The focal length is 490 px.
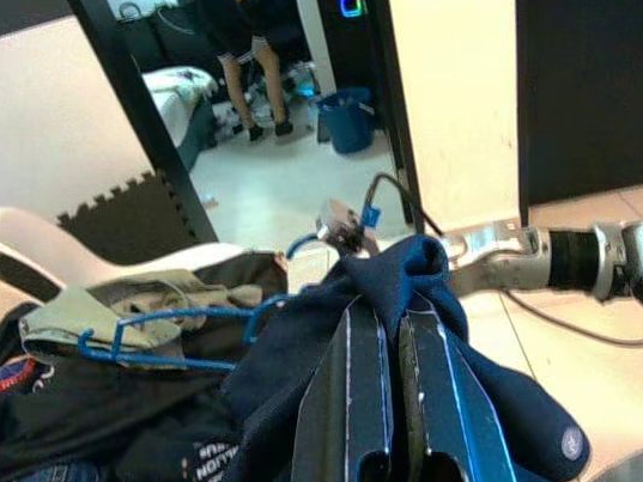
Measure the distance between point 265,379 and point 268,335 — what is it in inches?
0.47

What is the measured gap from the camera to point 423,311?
89 mm

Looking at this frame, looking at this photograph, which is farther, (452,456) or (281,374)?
(281,374)

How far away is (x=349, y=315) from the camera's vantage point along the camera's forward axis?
3.53 inches

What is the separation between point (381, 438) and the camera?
0.065 m

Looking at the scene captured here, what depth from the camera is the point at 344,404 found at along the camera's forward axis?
2.74 inches

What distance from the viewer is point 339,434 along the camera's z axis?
0.065 meters

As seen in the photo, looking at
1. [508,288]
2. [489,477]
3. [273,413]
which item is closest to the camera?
[489,477]

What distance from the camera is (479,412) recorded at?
0.225 feet

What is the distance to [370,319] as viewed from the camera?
88mm

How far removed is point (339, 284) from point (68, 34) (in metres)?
0.974

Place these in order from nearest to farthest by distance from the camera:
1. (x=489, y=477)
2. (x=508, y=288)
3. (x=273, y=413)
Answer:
(x=489, y=477) → (x=273, y=413) → (x=508, y=288)

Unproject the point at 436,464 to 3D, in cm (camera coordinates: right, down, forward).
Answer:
(1.5, 2.9, 6.3)

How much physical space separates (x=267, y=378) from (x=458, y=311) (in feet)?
0.178

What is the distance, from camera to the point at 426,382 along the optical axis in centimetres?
7.2

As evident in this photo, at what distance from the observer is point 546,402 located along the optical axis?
4.35 inches

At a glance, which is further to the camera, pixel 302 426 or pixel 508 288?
pixel 508 288

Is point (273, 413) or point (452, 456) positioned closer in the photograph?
point (452, 456)

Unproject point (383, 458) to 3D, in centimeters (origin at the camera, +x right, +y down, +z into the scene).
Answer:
(0.8, 2.9, 6.4)

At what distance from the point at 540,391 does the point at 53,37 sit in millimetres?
1021

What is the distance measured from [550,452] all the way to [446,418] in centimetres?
5.6

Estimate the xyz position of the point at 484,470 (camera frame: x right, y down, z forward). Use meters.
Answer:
(0.020, 0.029, 0.060)
